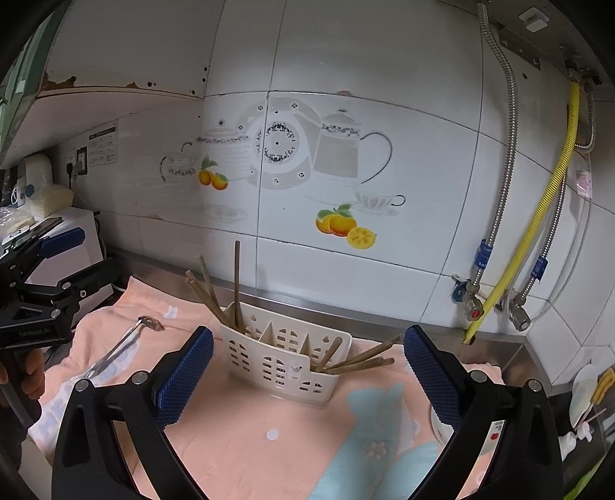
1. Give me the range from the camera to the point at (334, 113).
about 0.294 m
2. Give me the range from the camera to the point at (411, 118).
about 0.271 m
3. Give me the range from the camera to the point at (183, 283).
about 0.468 m
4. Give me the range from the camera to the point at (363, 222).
about 0.360 m
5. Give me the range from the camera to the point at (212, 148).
about 0.354 m
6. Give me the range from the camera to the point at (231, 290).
about 0.443 m
